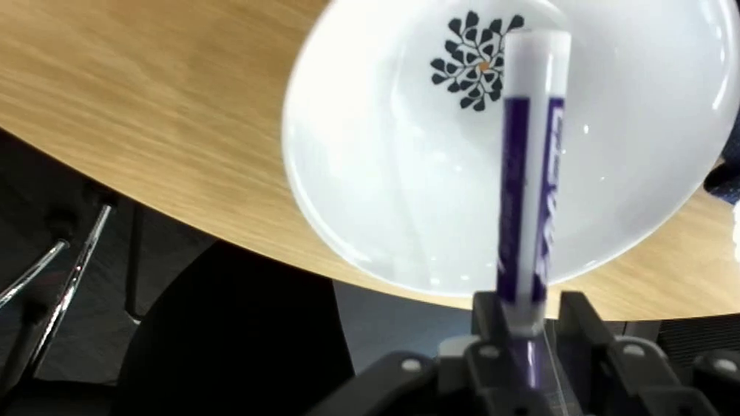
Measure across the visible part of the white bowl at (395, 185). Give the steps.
Real size ≈ 14.4 cm
Edges: (282, 149), (721, 149)
Apparent size = 721 - 282 = 439 px
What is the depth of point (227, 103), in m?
0.221
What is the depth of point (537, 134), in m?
0.134
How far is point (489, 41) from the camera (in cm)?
20.4
